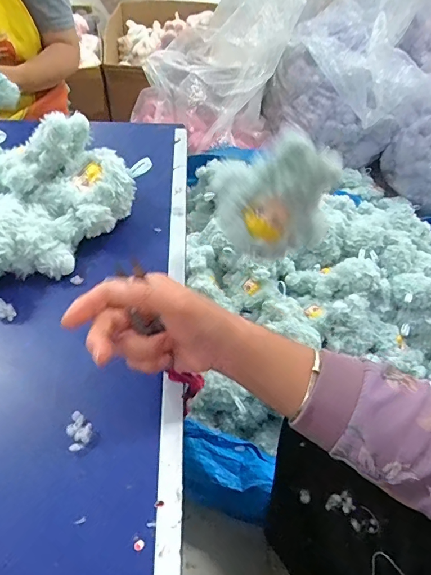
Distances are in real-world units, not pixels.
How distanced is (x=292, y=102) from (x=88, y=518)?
122.8cm

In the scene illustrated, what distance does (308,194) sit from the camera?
1.347ft

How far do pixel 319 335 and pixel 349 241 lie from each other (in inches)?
9.39

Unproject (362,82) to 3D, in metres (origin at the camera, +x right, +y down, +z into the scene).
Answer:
(0.399, -0.557, 1.115)

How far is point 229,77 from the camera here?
45.28 inches

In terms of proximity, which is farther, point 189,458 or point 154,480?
point 189,458

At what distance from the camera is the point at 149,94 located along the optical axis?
1210 mm

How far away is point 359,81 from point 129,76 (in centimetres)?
66.0

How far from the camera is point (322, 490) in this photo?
555 mm

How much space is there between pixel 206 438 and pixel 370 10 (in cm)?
112.8

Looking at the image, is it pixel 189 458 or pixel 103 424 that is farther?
pixel 189 458

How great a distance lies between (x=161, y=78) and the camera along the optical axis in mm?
1169

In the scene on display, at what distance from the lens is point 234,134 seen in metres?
1.25

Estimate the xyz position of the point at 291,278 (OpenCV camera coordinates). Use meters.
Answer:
(0.166, -0.020, 0.899)

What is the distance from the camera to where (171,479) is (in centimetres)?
34.0

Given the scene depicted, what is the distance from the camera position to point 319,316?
2.796ft

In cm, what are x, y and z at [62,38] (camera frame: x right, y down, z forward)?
(-32.6, -52.9, 87.3)

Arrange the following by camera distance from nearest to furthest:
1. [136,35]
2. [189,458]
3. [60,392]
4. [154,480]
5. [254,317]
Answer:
[154,480], [60,392], [189,458], [254,317], [136,35]

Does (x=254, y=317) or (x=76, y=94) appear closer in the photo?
(x=254, y=317)

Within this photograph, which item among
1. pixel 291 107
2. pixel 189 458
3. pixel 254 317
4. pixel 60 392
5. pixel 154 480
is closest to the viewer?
pixel 154 480

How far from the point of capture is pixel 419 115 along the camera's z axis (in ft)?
3.94

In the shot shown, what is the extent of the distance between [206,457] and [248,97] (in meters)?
0.99

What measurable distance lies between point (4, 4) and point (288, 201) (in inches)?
28.97
